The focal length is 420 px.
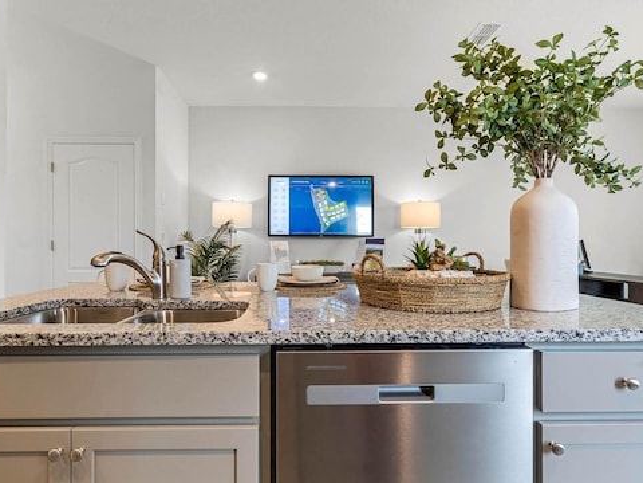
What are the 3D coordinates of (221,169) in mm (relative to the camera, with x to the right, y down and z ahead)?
(-1142, -816, 4748)

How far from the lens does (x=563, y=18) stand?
3062 mm

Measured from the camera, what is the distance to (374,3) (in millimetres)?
2887

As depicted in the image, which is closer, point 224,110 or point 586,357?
point 586,357

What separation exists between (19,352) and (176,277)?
1.81 feet

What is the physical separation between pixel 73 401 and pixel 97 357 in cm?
11

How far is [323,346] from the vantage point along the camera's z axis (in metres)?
0.96

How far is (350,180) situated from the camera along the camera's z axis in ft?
15.7

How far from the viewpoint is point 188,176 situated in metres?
4.72

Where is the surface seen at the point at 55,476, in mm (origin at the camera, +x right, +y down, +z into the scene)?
(-579, 511, 893)

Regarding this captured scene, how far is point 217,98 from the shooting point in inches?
178

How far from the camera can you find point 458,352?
964 mm

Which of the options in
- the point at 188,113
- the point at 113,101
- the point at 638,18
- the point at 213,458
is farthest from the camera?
the point at 188,113

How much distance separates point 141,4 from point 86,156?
5.15 ft

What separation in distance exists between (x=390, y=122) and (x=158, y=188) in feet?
8.73

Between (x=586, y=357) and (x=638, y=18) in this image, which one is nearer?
(x=586, y=357)

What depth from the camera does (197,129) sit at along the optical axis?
4740 mm

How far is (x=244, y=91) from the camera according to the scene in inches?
171

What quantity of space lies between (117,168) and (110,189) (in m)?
0.21

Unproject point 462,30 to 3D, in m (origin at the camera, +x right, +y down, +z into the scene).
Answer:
(1.05, -1.59, 3.22)

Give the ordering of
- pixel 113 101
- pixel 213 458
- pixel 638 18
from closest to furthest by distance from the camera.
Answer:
pixel 213 458 < pixel 638 18 < pixel 113 101

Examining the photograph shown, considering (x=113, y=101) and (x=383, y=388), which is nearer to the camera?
(x=383, y=388)

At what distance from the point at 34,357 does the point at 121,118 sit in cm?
345
